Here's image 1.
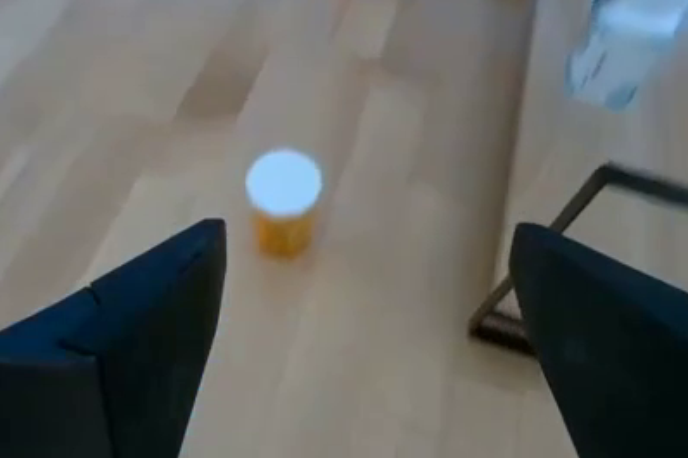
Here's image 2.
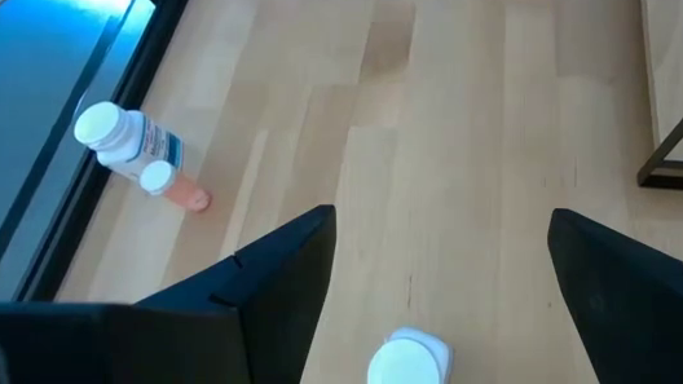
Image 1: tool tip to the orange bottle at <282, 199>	0.22 metres
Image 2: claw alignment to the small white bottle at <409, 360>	0.01 metres left, 0.12 metres down
